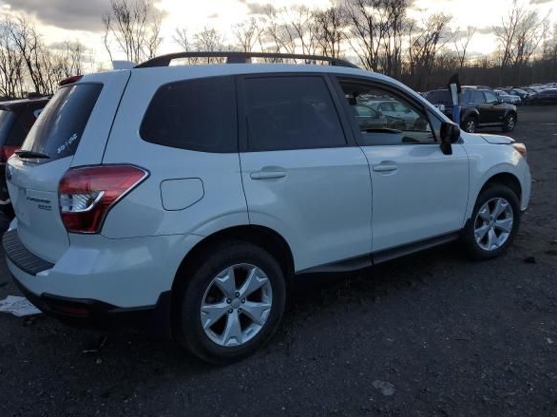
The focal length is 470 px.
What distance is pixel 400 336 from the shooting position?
3233 mm

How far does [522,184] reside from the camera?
15.3 feet

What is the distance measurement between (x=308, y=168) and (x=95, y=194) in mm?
1306

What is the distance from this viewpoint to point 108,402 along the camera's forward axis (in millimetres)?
2601

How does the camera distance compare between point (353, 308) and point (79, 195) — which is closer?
point (79, 195)

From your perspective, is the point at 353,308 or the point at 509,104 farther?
the point at 509,104

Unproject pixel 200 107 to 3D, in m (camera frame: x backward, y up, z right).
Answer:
(-2.74, 0.59, -0.46)

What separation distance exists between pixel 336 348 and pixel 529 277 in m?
2.11

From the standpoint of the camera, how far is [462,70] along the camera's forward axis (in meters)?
79.2

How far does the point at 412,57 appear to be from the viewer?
6356 cm

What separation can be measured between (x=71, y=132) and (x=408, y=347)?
8.06 ft

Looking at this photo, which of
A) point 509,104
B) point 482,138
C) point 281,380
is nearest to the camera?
point 281,380

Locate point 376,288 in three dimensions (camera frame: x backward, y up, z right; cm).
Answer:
(-404, -68, 84)

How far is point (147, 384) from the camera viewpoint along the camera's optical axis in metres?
2.77

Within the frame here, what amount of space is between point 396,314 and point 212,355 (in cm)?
149

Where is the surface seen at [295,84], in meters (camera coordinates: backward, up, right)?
(-3.20, 0.85, 0.11)

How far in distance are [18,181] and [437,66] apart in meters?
74.6

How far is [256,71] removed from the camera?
3.03m

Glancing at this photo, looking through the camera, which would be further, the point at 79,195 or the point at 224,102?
the point at 224,102

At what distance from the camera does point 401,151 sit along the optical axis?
3.58 meters

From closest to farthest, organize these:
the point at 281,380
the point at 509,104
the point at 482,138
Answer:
1. the point at 281,380
2. the point at 482,138
3. the point at 509,104

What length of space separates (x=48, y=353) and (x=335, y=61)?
291 cm

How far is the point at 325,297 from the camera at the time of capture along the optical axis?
12.8 ft
